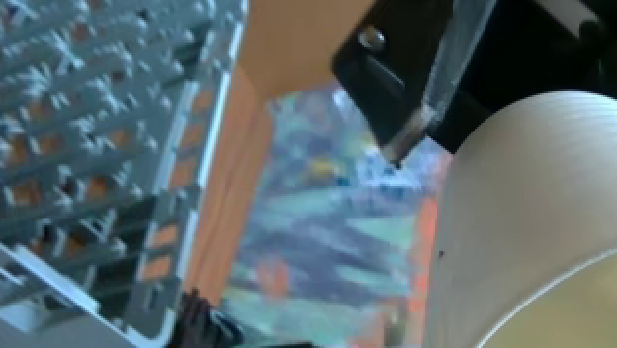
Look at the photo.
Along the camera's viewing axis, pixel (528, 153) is 112 mm out.
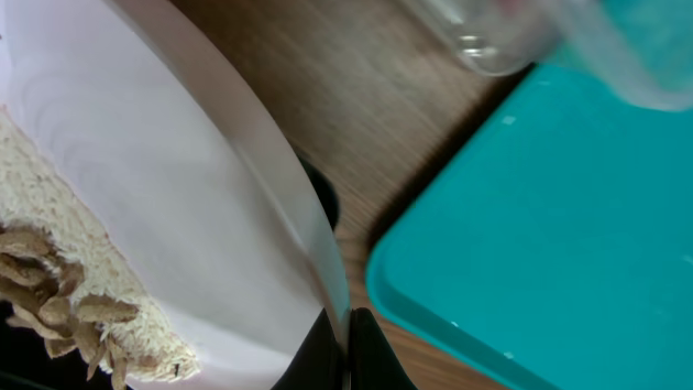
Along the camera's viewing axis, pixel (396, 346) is 273 mm out.
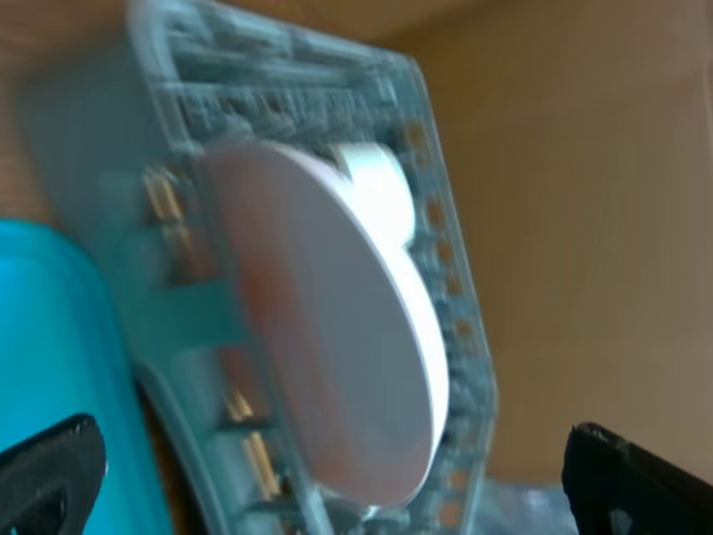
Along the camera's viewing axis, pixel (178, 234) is 230 mm out.
